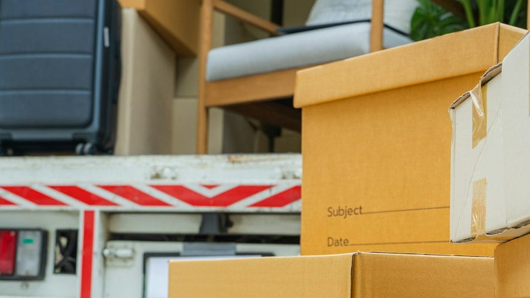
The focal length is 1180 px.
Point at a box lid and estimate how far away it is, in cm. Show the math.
Location: (405, 66)
Edges: (294, 91), (524, 35)
Apparent span = √((524 − 294)² + (91 − 35)²) = 237 px
Real span ≈ 34.7 cm
Depth = focal length × real span ÷ apparent span = 1180 × 34.7 ÷ 237 = 172.8 cm
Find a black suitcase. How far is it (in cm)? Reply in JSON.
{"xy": [55, 67], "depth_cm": 309.7}
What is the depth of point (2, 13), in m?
3.129
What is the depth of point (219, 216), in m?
2.850
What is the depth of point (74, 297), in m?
2.915
